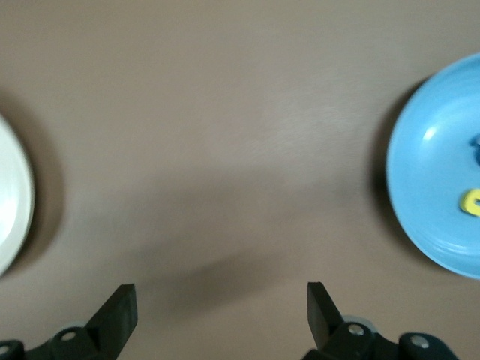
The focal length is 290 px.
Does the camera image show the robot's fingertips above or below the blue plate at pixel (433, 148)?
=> below
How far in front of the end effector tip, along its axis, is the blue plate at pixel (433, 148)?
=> 11.0cm
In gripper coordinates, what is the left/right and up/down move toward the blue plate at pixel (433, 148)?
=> right 19.0cm / up 7.8cm
